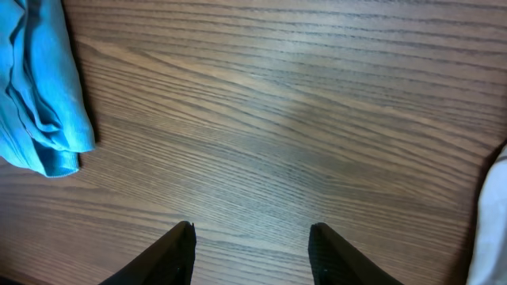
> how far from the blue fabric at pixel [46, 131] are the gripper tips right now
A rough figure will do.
27 cm
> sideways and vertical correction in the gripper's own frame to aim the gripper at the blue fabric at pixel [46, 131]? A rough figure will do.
21 cm to the left, then 3 cm down
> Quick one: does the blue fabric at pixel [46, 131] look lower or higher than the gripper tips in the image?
higher
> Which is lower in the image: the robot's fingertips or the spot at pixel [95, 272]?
the spot at pixel [95, 272]
